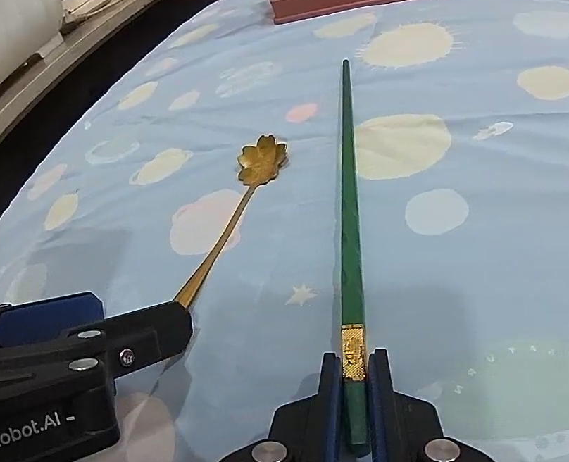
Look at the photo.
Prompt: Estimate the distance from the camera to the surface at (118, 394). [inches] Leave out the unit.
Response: 6.2

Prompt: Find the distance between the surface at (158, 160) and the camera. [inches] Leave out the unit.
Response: 10.8

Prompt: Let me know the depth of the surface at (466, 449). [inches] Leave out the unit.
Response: 2.8

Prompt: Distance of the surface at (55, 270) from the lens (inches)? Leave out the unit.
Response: 9.4

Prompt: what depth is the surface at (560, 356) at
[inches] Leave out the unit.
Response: 4.0

